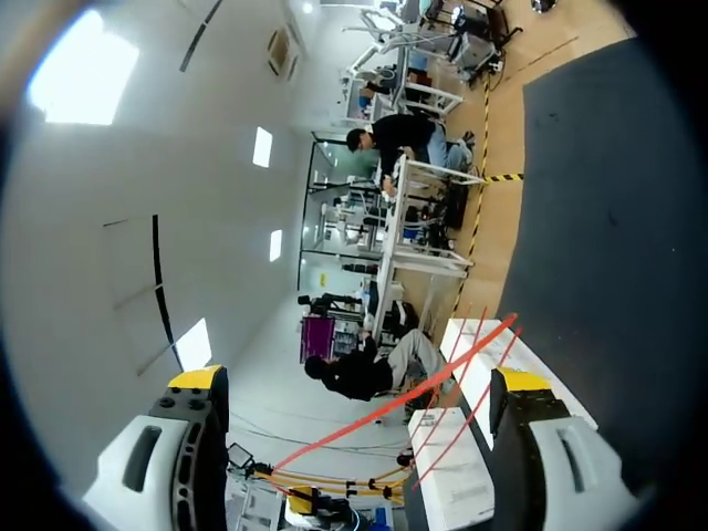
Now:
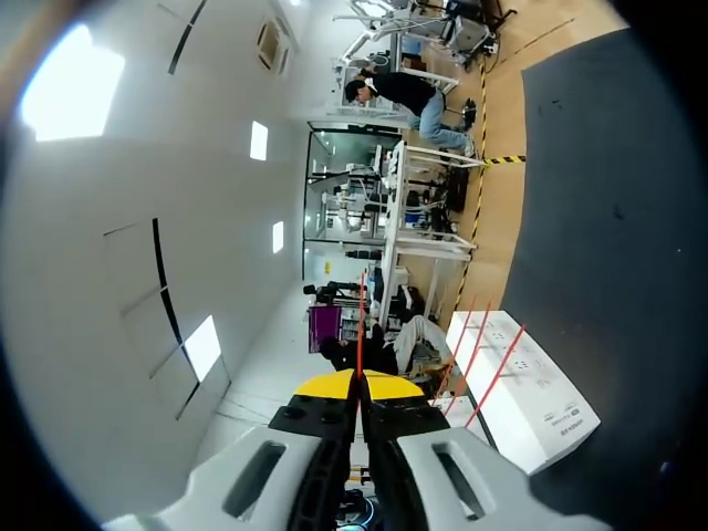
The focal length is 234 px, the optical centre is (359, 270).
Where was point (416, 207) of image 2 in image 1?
[414, 222]
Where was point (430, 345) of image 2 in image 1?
[421, 363]
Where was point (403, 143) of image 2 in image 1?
[405, 157]
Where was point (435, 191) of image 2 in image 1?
[434, 208]
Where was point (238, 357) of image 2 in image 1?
[229, 363]
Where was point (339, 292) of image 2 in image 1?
[333, 304]
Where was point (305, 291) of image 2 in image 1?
[300, 301]
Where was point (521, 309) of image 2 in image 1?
[516, 318]
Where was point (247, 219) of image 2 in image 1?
[246, 225]
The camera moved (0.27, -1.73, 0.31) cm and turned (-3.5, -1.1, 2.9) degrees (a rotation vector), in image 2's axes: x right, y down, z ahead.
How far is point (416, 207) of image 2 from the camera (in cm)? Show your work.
Match in image 1: (414, 222)
Lens distortion: small
Corrected for the turn = (414, 222) rotated by (3.5, 1.1, -2.9) degrees = (417, 204)
Parallax in y = 204 - 207 = -3 px, too small to triangulate
Estimated depth ~ 279.2 cm
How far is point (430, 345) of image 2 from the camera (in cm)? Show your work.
Match in image 1: (421, 363)
Lens distortion: too large to triangulate
Estimated depth ~ 198.5 cm
